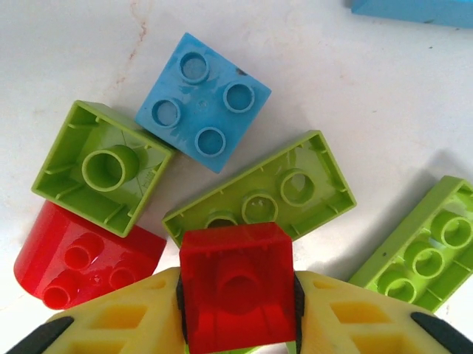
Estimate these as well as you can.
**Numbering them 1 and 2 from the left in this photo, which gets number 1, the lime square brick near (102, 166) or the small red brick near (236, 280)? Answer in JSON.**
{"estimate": "the lime square brick"}

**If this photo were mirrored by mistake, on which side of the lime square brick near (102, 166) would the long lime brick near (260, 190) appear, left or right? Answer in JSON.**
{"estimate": "left"}

